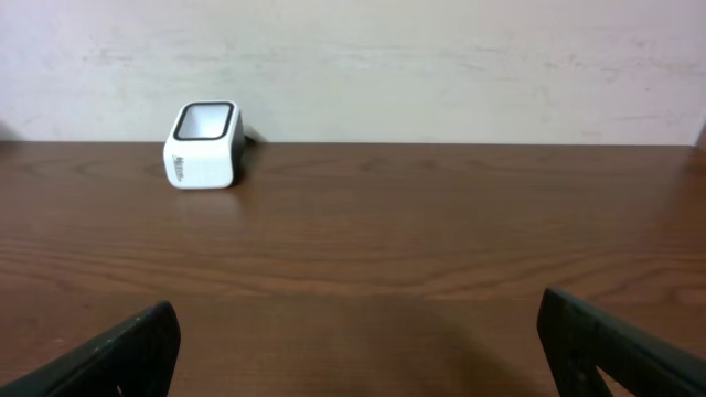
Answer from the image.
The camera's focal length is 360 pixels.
Is the small white box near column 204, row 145 on the gripper's right or left side? From what I can see, left.
Estimate how much forward motion is left before the fingertips draw level with the small white box. I'd say 36.9 cm.
